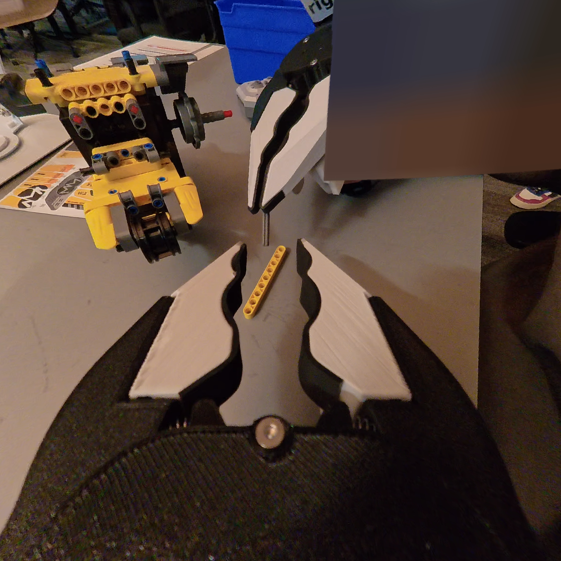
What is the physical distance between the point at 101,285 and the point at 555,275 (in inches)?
13.06

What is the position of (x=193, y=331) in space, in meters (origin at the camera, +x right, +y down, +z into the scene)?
(-0.028, 0.016, 0.080)

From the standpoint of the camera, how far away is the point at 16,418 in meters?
0.16

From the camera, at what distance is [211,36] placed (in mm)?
1818

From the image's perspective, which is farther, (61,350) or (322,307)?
(61,350)

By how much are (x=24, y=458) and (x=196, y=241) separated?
0.18m

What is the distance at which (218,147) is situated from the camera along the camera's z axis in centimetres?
32.6

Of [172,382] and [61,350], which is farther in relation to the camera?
[61,350]

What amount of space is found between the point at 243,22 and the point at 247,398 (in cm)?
49.2

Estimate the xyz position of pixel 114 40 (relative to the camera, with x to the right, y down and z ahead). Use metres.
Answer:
(-2.103, -3.029, 3.041)

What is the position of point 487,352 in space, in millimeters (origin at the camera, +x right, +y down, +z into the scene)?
(148, 51, 188)

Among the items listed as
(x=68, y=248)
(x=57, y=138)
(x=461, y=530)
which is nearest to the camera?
(x=461, y=530)

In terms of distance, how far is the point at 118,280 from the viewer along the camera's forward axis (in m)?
0.21

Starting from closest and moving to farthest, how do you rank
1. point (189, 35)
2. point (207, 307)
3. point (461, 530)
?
point (461, 530), point (207, 307), point (189, 35)

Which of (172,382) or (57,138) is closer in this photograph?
(172,382)

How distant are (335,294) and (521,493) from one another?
7.45 inches

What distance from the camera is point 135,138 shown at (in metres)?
0.18

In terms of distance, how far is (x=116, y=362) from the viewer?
70 millimetres

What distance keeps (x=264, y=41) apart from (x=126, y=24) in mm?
2186

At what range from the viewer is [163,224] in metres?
0.15

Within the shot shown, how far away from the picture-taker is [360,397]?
0.211 ft

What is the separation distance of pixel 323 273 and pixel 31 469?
186 millimetres

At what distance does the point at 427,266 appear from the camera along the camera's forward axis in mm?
218
